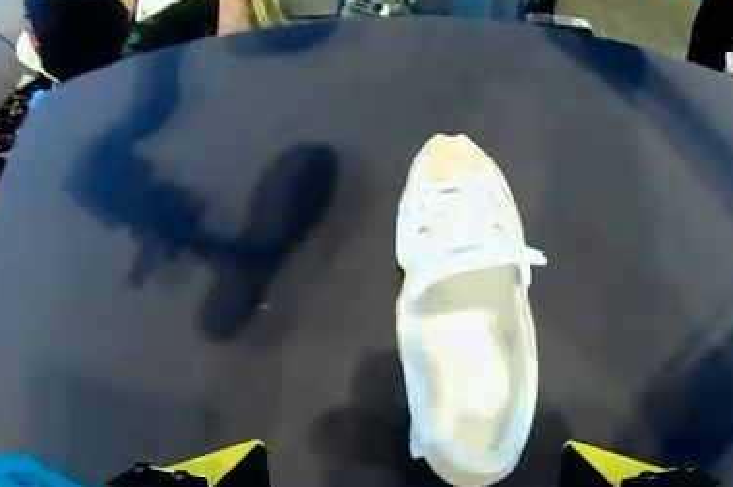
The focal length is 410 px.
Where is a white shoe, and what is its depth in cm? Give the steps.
Position in the image: (467, 341)
Opposite edges: (397, 312), (530, 312)
Size in pixels = 530 − 397 = 133 px
Physical size ≈ 8.4 cm
Depth = focal length × physical size / size in pixels = 410 × 8.4 / 133 = 25.9 cm
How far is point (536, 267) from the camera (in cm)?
36.6
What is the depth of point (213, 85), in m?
0.44
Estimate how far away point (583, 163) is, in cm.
38.9
